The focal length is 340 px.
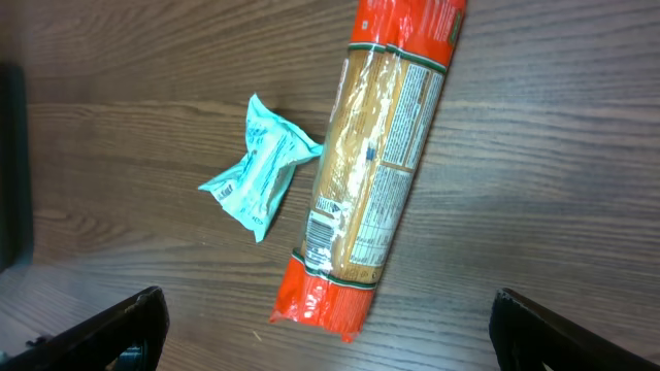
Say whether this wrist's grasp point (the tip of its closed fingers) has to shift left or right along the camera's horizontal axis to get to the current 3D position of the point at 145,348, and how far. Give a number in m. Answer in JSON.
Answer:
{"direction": "left", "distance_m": 0.046}

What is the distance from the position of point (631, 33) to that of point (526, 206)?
134 mm

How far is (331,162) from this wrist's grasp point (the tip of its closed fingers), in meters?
0.178

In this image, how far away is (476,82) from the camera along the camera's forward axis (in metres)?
0.264

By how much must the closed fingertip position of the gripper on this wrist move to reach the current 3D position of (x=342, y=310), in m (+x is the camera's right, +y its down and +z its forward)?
(0.013, 0.069, 0.178)

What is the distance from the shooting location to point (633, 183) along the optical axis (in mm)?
225

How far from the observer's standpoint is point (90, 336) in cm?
6.6

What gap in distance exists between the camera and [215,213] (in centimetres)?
37.5

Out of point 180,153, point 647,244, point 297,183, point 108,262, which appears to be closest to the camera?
point 647,244

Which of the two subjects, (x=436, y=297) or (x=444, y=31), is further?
(x=436, y=297)

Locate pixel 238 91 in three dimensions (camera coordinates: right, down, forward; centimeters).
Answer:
(-9.5, -10.0, 35.9)

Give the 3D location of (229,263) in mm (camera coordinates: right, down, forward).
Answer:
(-108, 88, 368)

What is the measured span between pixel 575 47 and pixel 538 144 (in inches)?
2.83

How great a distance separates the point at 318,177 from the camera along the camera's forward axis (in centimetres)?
27.8

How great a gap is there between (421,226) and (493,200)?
2.35 inches

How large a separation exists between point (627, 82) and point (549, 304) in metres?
0.164

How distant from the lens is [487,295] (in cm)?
26.3

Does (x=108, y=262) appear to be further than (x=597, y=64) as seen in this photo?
Yes

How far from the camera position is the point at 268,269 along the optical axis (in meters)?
0.347

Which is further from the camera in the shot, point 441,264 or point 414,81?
point 441,264

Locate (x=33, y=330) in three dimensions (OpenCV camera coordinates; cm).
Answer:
(-47.6, 23.8, 53.7)

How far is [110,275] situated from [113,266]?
0.016 m

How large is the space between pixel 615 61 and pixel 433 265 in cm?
19.4

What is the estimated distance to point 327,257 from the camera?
0.874 feet

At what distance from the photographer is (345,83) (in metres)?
0.262

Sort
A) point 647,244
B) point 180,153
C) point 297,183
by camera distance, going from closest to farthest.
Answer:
point 647,244 → point 297,183 → point 180,153

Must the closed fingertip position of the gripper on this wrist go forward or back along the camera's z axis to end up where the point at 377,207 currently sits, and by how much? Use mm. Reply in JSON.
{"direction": "forward", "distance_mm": 165}
